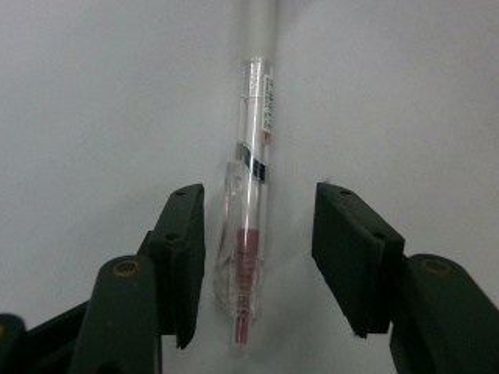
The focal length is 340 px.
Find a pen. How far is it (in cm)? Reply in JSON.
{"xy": [237, 271], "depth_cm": 10.9}
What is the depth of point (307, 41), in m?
0.131
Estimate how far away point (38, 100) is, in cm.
12.6
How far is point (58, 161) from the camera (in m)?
0.122
